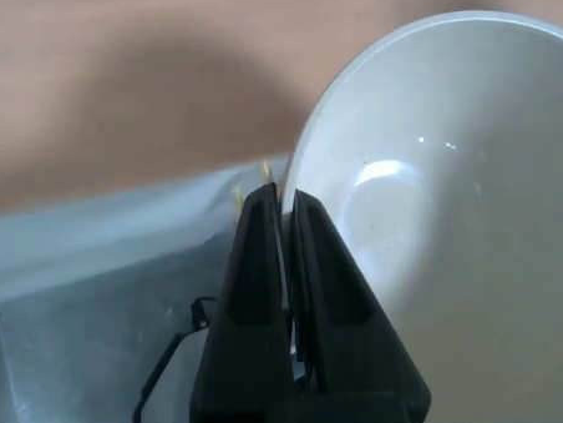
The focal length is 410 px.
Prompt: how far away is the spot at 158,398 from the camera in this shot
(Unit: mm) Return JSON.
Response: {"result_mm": 655}

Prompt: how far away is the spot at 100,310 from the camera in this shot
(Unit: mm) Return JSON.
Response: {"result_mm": 846}

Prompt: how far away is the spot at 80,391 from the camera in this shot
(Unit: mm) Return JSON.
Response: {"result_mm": 827}

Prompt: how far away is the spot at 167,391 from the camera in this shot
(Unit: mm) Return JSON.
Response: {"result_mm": 666}

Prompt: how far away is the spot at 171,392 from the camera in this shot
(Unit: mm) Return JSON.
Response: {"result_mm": 666}

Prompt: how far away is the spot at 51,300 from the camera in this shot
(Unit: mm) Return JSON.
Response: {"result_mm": 819}

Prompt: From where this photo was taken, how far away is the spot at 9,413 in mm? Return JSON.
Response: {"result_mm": 747}

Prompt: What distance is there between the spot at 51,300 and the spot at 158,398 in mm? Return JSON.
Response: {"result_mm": 348}

